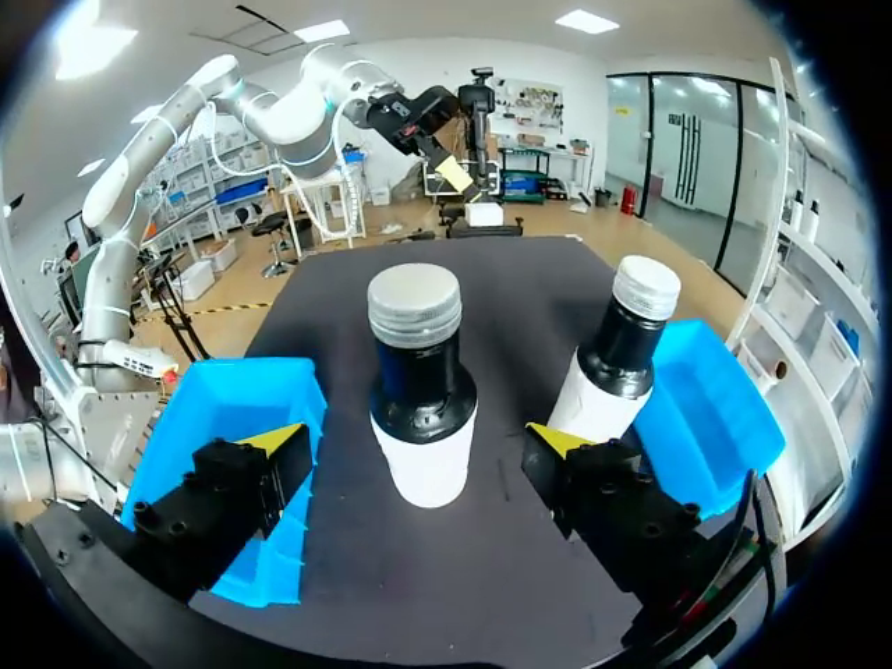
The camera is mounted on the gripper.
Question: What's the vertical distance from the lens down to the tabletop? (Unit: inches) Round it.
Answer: 10 inches

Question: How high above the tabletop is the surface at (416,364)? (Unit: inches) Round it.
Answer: 7 inches

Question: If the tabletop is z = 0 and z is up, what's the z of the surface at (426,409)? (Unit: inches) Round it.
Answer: 5 inches

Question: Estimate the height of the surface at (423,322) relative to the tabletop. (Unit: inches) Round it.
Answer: 7 inches

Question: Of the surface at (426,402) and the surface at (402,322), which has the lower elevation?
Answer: the surface at (426,402)

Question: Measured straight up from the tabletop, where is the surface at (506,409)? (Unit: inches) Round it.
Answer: 0 inches

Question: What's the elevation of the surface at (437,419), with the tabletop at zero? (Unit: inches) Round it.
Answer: 5 inches

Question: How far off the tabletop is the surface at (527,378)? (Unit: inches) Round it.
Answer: 0 inches

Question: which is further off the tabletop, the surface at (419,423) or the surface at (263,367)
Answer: the surface at (419,423)

